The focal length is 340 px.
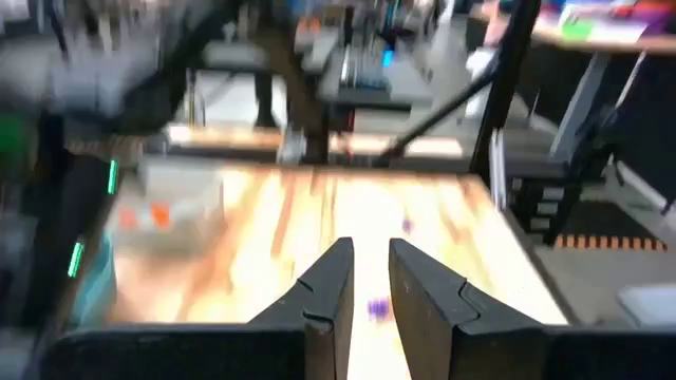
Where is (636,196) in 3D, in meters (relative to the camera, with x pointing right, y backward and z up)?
(2.018, -2.313, -0.025)

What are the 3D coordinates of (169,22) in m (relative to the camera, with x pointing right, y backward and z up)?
(-0.158, -0.313, 0.157)

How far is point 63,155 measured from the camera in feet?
0.704

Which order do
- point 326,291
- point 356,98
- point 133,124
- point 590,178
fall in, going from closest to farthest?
point 326,291 → point 133,124 → point 590,178 → point 356,98

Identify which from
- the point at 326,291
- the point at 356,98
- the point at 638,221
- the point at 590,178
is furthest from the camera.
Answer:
the point at 638,221

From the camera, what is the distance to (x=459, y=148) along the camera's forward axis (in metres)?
0.829

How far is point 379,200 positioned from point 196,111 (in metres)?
0.859

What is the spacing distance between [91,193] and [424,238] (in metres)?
0.463

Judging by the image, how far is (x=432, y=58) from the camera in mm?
3242

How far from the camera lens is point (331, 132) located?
72.0 centimetres

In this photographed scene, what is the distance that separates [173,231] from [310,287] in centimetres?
46.4

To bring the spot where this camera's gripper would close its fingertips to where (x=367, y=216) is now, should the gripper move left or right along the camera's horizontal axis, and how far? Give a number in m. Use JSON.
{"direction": "right", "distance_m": 0.036}

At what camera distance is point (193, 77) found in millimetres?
318

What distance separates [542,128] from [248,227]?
315.6 centimetres

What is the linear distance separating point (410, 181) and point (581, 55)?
209.7 centimetres

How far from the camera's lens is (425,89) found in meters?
1.075

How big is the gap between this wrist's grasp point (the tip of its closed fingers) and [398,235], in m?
0.471

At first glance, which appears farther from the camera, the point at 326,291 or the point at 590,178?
the point at 590,178

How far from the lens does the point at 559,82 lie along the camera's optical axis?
235.1 cm

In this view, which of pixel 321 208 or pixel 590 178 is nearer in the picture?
pixel 321 208

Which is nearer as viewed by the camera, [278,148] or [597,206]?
[278,148]

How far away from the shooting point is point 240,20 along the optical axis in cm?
37.3

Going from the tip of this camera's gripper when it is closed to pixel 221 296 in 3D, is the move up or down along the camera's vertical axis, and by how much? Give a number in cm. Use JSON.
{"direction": "down", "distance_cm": 11.6}

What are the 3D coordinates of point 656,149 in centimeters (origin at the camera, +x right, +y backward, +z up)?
(209.6, -225.1, 29.2)

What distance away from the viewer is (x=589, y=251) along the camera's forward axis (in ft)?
5.954

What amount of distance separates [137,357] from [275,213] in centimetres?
57.8

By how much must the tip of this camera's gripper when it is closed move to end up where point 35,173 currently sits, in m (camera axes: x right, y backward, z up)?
(-0.189, -0.089, 0.031)
